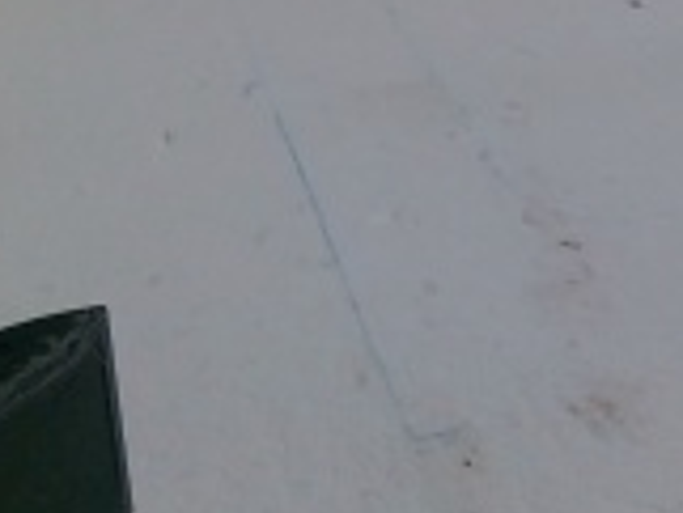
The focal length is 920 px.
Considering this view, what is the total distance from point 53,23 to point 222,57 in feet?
0.206

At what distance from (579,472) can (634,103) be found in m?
0.147

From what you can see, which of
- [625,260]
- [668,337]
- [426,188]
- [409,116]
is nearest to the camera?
[668,337]

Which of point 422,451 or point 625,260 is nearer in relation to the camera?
point 422,451

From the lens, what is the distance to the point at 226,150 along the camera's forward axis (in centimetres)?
27.8

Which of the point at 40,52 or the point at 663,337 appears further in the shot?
the point at 40,52

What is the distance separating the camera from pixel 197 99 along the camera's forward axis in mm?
298

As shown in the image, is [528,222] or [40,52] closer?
[528,222]

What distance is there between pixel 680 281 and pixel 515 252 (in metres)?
0.044

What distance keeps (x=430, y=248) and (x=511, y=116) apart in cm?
6.7

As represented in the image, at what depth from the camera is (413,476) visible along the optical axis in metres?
0.193

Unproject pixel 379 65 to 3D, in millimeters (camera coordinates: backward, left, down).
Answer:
(-311, -14, -63)

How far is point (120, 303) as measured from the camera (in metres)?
0.234

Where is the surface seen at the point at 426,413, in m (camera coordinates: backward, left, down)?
(-0.205, -0.020, 0.035)

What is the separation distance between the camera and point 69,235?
0.253 meters

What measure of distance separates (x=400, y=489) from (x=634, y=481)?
0.050 m

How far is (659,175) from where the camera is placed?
0.265 m

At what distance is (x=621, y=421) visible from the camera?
20.0 centimetres

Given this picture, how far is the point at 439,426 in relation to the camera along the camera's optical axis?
0.202 m

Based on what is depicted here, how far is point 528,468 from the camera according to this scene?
0.192 m

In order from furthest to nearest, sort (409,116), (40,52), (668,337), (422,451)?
1. (40,52)
2. (409,116)
3. (668,337)
4. (422,451)

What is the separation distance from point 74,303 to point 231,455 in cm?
6.3

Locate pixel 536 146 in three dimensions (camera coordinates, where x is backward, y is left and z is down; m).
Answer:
(-0.277, -0.060, -0.033)
